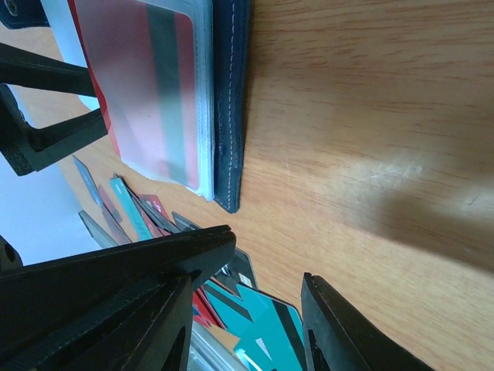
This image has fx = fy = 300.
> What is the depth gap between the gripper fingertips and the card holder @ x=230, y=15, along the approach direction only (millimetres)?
29
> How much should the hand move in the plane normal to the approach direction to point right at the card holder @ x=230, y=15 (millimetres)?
left 5 and up 78
